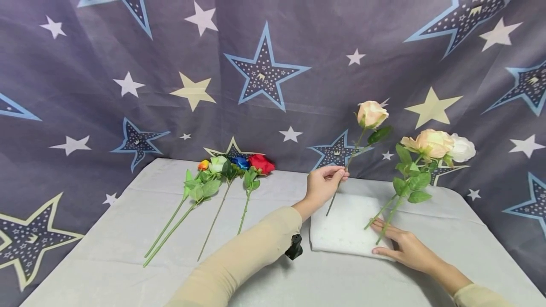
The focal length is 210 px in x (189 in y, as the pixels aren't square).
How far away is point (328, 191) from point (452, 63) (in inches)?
15.69

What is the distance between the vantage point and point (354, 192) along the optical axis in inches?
24.63

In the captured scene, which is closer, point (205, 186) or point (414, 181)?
point (414, 181)

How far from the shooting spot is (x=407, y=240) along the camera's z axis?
43.5 cm

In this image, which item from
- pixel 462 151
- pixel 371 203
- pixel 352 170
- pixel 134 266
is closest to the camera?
pixel 134 266

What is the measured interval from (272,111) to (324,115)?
0.13 m

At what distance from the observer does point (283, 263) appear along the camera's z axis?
448mm

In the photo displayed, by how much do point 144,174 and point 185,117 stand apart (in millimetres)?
240

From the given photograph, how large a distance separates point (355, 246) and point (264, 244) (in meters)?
0.26

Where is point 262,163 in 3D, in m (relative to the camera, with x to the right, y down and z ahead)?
(-0.050, 0.036, 0.641)

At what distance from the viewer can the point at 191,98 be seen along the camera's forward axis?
1.791 ft

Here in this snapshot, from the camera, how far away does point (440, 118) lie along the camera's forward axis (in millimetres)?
501

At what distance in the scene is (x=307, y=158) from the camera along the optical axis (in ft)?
2.18

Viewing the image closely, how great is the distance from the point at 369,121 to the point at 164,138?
22.82 inches

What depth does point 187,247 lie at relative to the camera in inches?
18.14

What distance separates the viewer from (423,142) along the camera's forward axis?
44.3 cm

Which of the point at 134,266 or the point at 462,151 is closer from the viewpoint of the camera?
the point at 134,266

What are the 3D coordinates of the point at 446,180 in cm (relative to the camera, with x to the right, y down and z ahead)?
(53.5, 9.4, 65.5)

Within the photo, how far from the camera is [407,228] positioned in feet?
1.73

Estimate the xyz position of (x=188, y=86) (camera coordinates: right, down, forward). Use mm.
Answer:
(-227, -189, 525)

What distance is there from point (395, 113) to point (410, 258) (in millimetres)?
377

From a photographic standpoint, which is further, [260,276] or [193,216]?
[193,216]

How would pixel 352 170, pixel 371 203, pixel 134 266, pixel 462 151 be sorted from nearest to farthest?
pixel 134 266 < pixel 462 151 < pixel 371 203 < pixel 352 170
